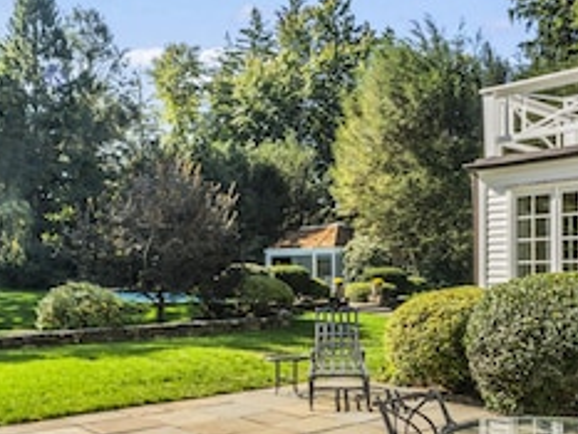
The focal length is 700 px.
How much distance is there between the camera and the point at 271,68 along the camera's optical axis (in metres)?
39.0

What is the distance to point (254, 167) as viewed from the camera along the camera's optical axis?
1176 inches

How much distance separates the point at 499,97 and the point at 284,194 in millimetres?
20593

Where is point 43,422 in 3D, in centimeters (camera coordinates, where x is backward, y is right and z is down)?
(-707, -258, 217)

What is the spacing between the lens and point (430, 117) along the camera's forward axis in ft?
78.0

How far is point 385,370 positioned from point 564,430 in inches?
231

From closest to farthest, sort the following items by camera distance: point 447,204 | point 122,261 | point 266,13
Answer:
point 122,261 → point 447,204 → point 266,13

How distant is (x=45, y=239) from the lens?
84.0 feet

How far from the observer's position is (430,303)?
8.86 metres

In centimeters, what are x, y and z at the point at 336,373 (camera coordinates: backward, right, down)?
(-795, 53, 182)

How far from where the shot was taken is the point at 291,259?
98.2 ft

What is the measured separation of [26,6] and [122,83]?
5.29 meters

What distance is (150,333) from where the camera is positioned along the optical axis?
14.8 meters

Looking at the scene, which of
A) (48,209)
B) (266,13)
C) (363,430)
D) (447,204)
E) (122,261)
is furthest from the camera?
(266,13)

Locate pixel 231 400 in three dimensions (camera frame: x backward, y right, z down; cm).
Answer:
(-841, -71, 227)

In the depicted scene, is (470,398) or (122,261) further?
(122,261)

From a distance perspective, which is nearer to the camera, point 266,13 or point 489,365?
point 489,365

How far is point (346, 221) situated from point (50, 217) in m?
12.9

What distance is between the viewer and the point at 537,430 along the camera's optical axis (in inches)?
150

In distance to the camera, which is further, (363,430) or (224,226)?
(224,226)

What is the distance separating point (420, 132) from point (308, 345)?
11.9 metres

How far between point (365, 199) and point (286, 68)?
1676cm

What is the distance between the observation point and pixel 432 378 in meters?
8.70
